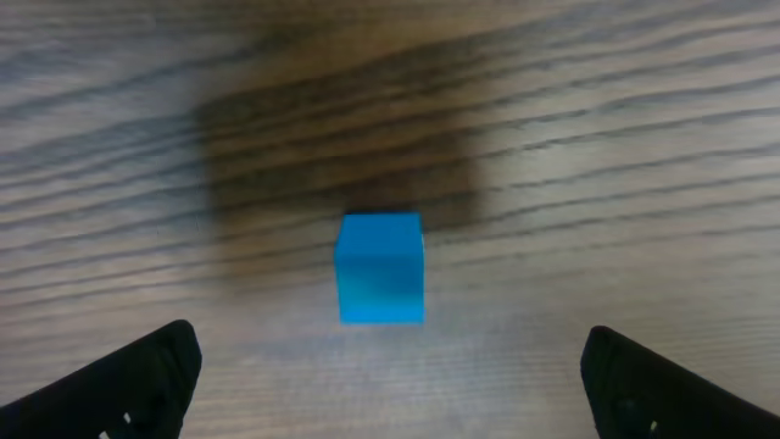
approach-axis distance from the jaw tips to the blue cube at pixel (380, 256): 23 millimeters
